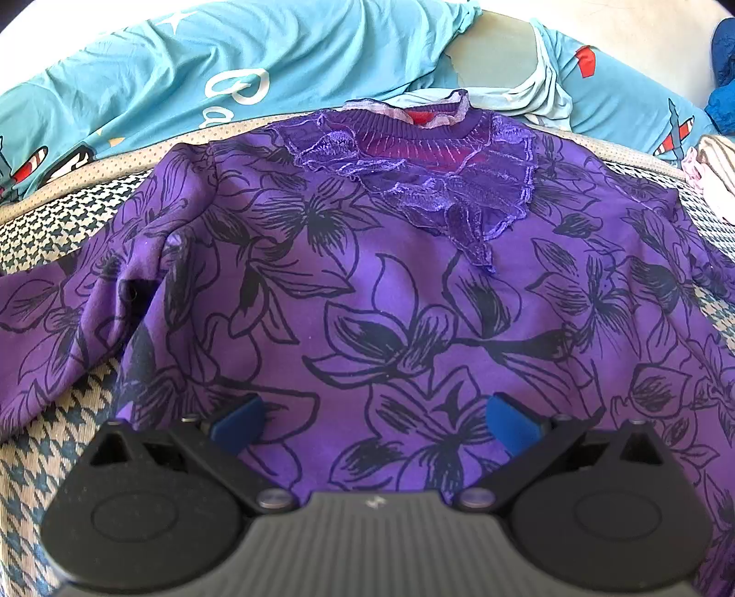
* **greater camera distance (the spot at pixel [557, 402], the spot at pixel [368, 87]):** The spot at pixel [368, 87].
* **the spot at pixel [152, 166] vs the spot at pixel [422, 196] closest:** The spot at pixel [422, 196].
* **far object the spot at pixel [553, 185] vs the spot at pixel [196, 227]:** The spot at pixel [553, 185].
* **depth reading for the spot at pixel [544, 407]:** 15 centimetres.
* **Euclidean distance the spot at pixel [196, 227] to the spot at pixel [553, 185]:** 30 centimetres.
